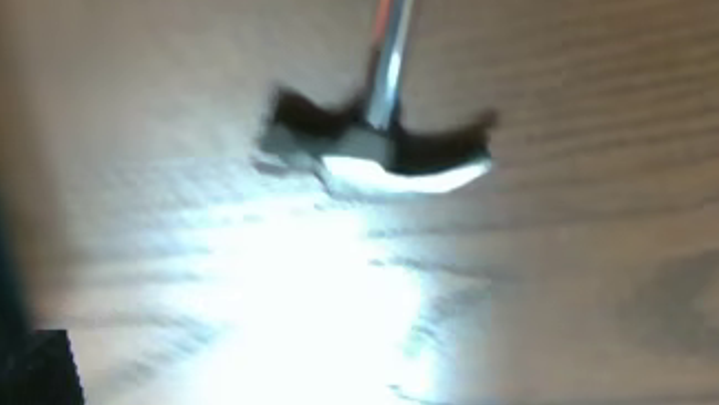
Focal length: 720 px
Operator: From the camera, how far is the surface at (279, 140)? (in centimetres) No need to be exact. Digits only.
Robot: 22
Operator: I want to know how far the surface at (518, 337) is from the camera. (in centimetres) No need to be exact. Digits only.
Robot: 24
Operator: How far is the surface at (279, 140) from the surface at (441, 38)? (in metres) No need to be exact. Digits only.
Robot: 0.06
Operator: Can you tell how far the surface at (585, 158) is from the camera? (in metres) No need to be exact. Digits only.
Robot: 0.21
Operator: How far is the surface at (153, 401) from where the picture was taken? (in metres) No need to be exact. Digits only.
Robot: 0.25
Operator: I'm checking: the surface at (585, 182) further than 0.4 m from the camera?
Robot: no
